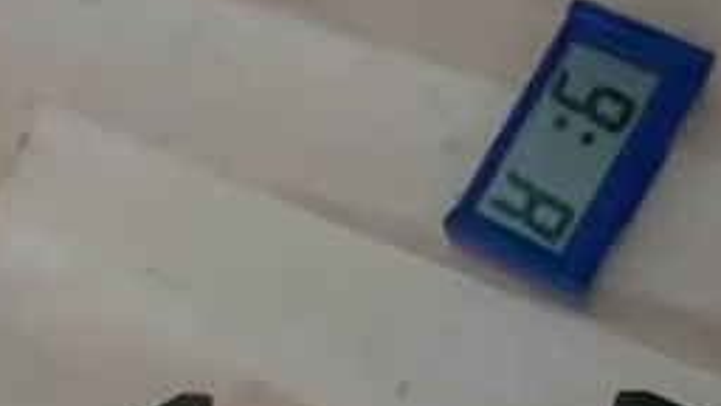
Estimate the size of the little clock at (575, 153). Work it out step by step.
Actual size ≈ 6.1 cm
Opposite edges: (510, 268), (649, 26)
Size in the image = √((649 - 510)² + (268 - 26)²) = 279 px
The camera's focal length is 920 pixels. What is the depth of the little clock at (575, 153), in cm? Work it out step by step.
Distance from the camera = focal length · actual size / size in the image = 920 · 6.1 / 279 = 20.1 cm
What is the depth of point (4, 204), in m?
0.255
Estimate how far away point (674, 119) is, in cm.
19.6
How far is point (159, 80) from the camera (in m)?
0.251
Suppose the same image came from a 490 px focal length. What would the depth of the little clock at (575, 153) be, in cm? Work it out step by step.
Distance from the camera = focal length · actual size / size in the image = 490 · 6.1 / 279 = 10.7 cm
